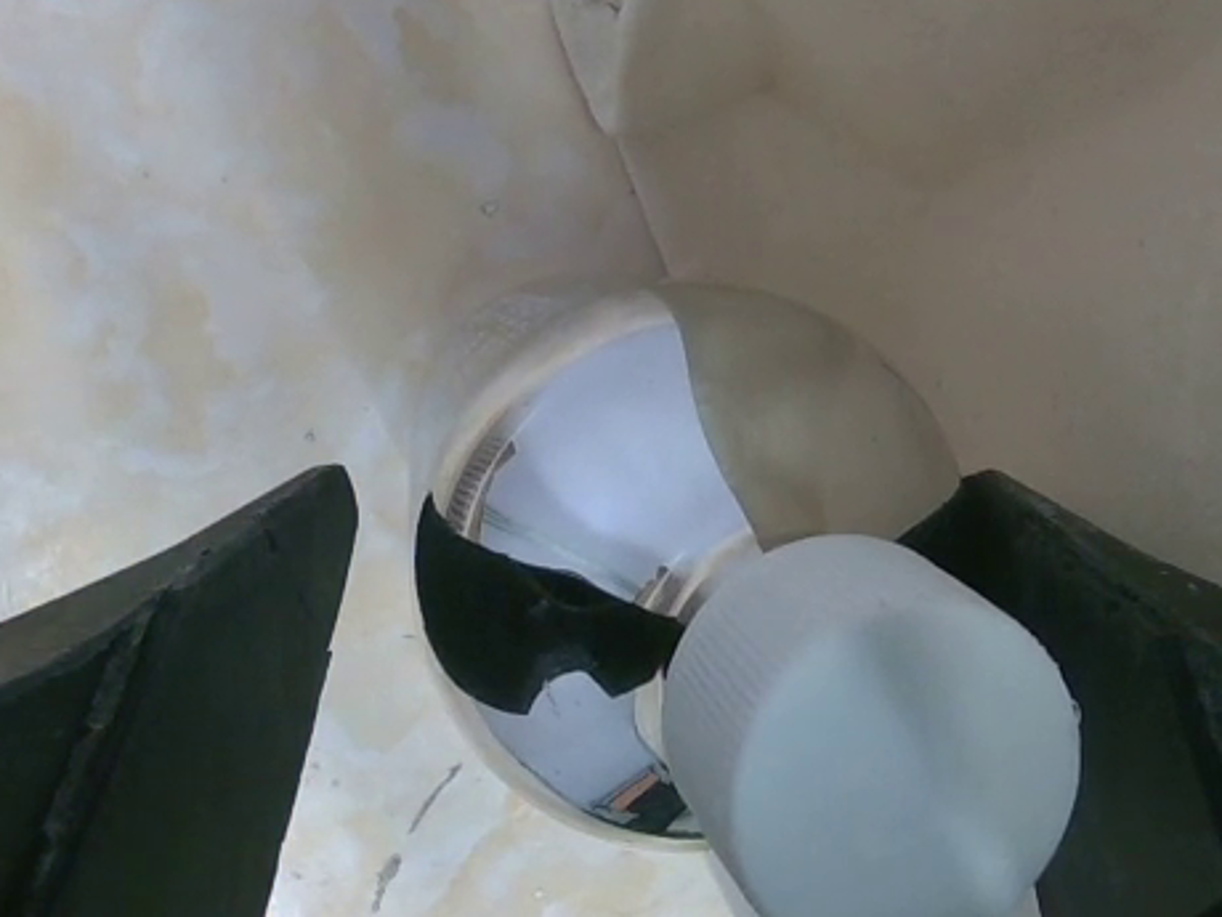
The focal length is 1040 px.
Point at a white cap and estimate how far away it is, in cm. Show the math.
Position in the image: (867, 724)
Opposite edges: (688, 630), (1036, 875)
Size in pixels = sqrt((1036 - 688)^2 + (875 - 630)^2) = 426 px
Real size: about 3.2 cm
Depth = focal length * real size / size in pixels = 1040 * 3.2 / 426 = 7.8 cm
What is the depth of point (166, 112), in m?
0.214
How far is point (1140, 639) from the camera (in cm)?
9.2
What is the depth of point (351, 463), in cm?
23.0
